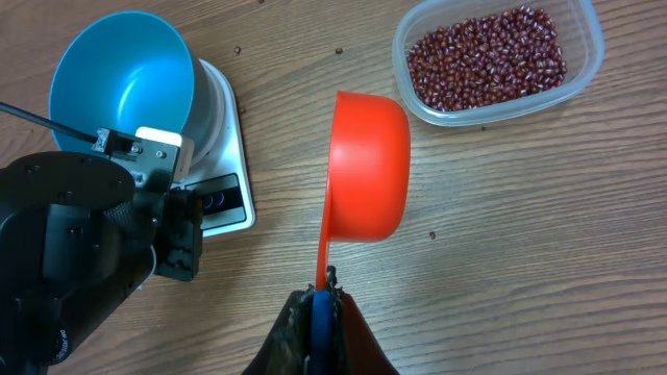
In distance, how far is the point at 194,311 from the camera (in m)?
0.394

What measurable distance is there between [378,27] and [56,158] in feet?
1.080

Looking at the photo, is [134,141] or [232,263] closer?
[134,141]

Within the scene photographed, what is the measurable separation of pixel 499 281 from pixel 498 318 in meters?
0.035

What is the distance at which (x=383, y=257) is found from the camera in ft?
1.163

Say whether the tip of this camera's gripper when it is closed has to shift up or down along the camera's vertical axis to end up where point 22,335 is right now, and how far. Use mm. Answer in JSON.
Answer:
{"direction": "down", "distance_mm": 44}

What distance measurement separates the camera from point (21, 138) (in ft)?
1.573

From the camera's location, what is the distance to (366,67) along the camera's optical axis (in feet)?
1.249

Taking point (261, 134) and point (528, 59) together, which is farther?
point (261, 134)

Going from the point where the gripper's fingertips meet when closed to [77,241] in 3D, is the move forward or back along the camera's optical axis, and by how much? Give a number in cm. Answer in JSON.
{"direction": "forward", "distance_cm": 7.8}

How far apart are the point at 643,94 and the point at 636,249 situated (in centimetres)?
14.7

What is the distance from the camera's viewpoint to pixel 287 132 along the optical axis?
0.392 meters

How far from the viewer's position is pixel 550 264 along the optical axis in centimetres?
32.0

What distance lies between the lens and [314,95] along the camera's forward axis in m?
0.390

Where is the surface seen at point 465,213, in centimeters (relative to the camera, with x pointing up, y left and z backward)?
(-2.7, -13.6, -34.2)

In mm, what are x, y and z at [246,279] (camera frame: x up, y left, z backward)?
(-106, 96, -384)

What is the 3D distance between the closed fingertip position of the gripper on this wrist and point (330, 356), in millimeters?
20

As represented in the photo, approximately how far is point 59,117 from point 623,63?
0.565m

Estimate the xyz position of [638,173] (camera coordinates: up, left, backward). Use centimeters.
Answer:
(1.2, -28.7, -31.2)

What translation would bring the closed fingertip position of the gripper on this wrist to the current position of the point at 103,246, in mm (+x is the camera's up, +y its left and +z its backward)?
(2, 125, -90)

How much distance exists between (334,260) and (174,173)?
0.183m

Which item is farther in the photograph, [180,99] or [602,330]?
[180,99]

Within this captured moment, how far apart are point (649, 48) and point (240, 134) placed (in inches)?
16.59

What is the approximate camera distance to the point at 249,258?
38.6 centimetres

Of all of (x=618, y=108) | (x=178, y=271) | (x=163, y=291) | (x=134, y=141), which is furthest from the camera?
(x=163, y=291)

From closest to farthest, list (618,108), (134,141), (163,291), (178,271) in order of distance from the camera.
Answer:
(134,141), (178,271), (618,108), (163,291)

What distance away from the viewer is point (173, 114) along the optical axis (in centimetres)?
38.3
